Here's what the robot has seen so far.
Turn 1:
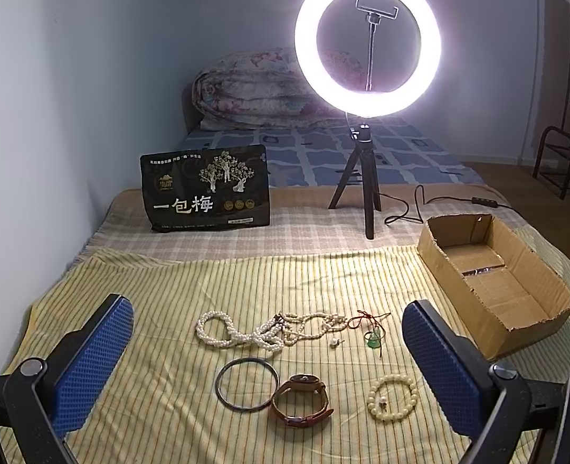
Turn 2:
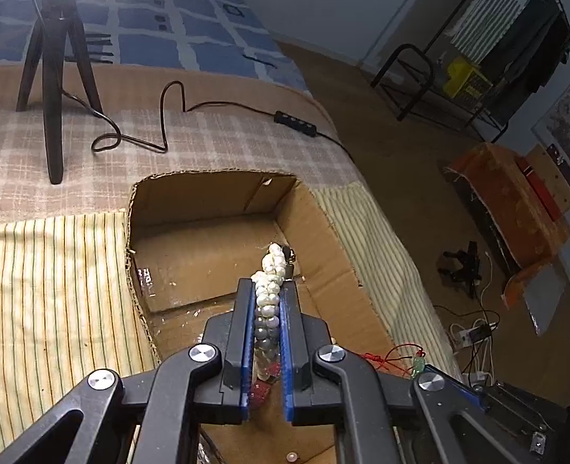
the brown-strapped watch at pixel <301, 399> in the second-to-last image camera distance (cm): 32.2
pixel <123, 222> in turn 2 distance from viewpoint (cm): 26.6
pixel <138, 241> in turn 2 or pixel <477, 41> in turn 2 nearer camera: pixel <138, 241> in turn 2
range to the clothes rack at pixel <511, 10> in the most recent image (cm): 126.3
